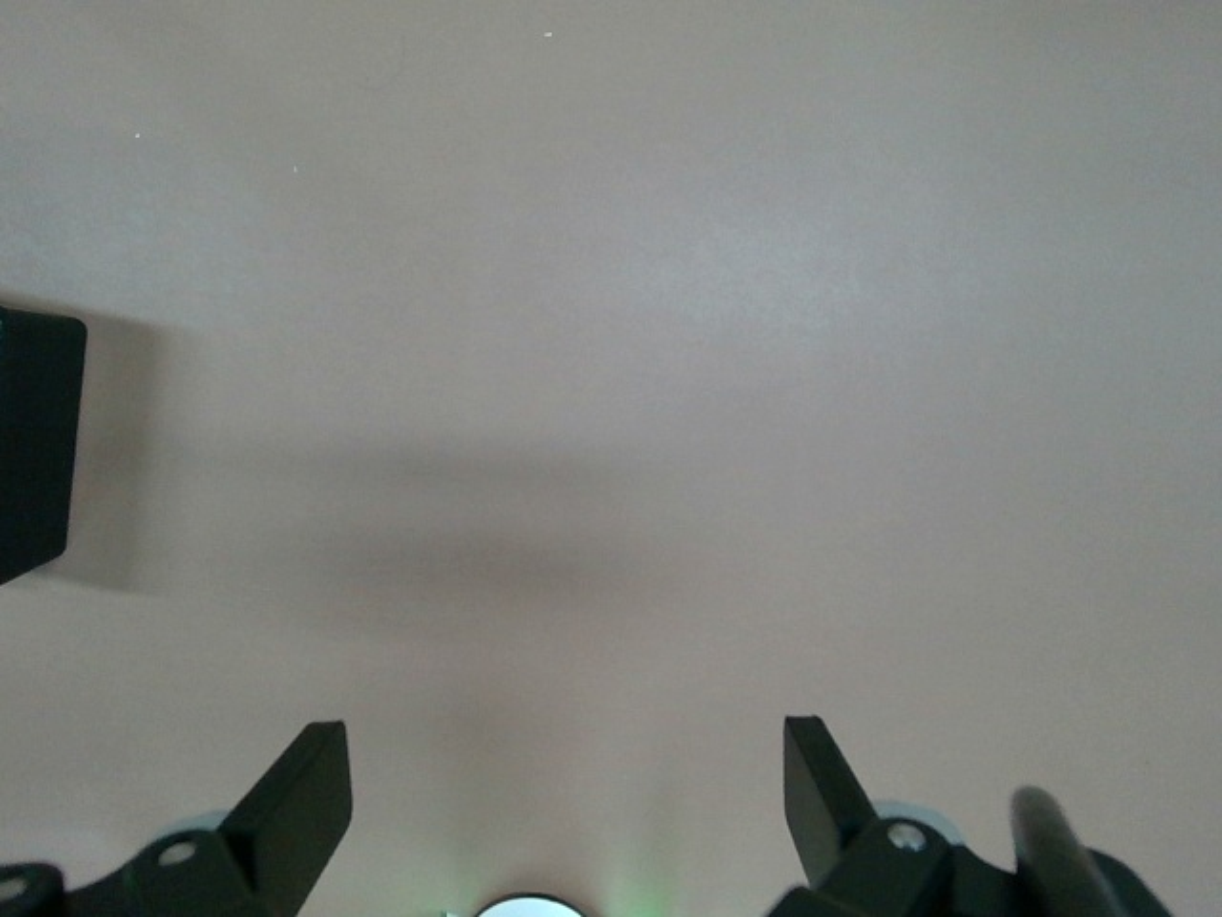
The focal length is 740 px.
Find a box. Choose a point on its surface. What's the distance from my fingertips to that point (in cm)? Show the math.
Where the fingertips would meet: at (567, 730), depth: about 16.4 cm
Box: at (29, 440), depth: about 59.3 cm
Forward = object depth - fingertip depth = 59.3 - 16.4 = 42.9 cm
Right of the fingertips: about -46.4 cm
Down from the fingertips: about -7.7 cm
Total distance = sqrt(forward^2 + right^2 + down^2) = sqrt(42.9^2 + (-46.4)^2 + (-7.7)^2) = 63.7 cm
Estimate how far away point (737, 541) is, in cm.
65.8
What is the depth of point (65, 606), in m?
0.692
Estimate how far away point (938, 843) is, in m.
0.102
